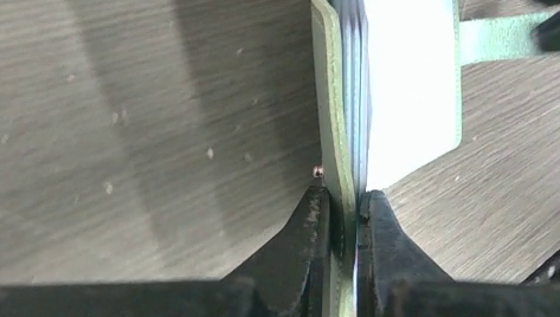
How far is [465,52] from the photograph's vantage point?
22.9cm

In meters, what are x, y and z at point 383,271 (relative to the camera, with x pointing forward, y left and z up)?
(0.084, -0.017, -0.019)

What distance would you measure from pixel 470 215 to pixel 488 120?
5.6 centimetres

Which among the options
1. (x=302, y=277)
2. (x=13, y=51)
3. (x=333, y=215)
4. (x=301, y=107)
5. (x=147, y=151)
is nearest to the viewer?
(x=302, y=277)

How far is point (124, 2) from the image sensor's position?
15.5cm

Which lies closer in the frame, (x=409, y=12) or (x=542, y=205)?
(x=409, y=12)

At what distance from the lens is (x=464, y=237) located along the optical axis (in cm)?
28.3

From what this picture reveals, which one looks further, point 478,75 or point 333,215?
point 478,75

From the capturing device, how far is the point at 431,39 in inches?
8.36

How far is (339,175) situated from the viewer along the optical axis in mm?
129

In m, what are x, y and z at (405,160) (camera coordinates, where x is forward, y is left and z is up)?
(0.226, -0.057, -0.001)

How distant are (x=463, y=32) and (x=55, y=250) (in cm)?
18.4

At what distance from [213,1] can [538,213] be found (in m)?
0.27

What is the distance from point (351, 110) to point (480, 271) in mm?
217

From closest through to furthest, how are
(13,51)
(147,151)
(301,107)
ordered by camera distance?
(13,51), (147,151), (301,107)

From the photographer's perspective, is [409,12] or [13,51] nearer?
[13,51]

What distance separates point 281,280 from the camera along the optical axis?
83 mm

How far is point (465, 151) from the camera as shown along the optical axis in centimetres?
26.4

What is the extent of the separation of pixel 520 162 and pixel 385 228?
22.8cm

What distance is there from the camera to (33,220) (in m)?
0.16

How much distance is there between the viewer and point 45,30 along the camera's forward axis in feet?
0.48

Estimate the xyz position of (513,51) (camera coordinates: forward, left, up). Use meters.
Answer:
(0.210, -0.102, 0.047)

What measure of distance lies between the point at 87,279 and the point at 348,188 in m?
0.09
